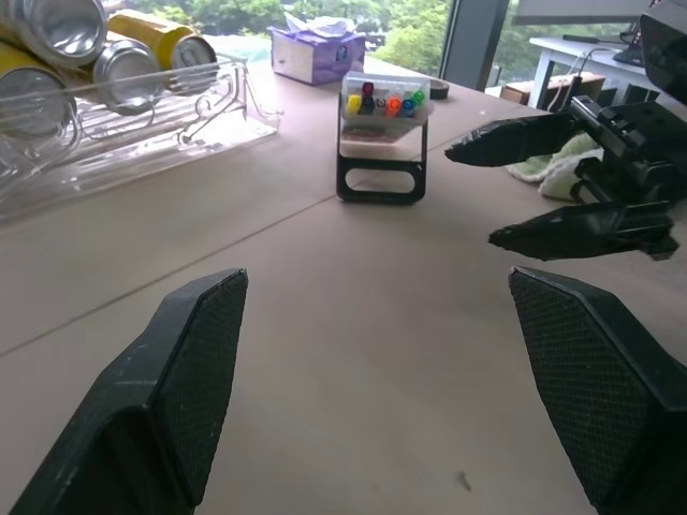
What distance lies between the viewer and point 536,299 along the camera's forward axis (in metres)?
0.091

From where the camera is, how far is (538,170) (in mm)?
422

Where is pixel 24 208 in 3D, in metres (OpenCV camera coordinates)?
(-0.237, -0.038, 0.308)

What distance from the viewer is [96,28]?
313 mm

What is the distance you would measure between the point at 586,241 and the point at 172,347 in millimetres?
208

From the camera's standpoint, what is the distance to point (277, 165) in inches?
15.83

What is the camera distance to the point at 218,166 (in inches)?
15.25

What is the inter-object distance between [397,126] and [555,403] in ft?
1.039

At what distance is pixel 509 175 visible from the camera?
0.433 metres

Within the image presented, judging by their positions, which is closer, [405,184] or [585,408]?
[585,408]

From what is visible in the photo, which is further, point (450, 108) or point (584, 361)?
point (450, 108)

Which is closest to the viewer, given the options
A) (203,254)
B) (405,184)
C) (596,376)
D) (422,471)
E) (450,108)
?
(596,376)

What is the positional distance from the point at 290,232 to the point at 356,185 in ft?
0.293

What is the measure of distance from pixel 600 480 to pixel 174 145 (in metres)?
0.419

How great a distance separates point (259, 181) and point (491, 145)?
200mm

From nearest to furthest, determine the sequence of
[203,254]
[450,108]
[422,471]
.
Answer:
[422,471], [203,254], [450,108]

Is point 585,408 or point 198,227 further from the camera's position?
point 198,227

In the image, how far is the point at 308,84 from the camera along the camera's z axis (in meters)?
0.631

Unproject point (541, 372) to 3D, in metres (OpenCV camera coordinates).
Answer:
(0.041, 0.023, 0.087)

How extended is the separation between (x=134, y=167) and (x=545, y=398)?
381 millimetres

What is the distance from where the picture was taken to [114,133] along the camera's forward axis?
357mm

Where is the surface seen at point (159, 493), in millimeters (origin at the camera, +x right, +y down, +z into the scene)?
(-28, 35, 62)

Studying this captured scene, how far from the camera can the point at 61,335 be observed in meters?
0.217
